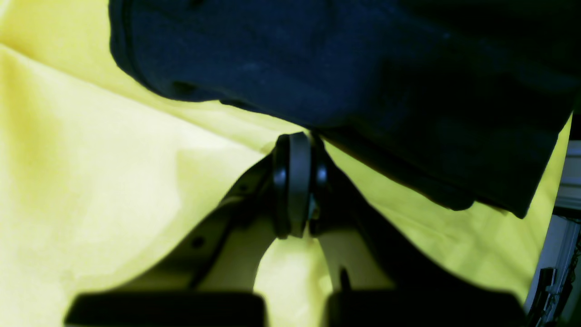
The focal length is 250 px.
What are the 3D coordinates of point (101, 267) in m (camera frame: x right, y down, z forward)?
(-0.091, 0.048, 0.115)

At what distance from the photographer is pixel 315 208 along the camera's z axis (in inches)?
3.88

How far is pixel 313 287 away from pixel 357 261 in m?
0.088

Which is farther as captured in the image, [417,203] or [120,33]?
[417,203]

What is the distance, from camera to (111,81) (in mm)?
113

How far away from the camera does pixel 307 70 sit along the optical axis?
13.8 centimetres

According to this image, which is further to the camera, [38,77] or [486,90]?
[486,90]

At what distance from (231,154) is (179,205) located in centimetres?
3.6

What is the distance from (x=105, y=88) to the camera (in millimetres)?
112

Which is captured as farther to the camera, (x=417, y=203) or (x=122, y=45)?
(x=417, y=203)

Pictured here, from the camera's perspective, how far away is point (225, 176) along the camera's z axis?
0.128 meters

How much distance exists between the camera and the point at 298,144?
97mm

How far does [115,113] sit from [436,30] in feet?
0.622

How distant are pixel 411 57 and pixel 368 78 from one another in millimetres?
33

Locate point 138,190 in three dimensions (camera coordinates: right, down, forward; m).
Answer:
(-0.075, 0.012, 0.118)

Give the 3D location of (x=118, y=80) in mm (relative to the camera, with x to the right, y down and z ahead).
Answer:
(-82, -40, 113)

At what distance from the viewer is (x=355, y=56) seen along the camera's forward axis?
14.5cm

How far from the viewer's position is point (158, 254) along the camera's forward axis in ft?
0.400

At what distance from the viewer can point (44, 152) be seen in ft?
0.351

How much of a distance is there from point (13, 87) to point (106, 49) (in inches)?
1.60

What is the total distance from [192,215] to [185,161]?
0.092 ft
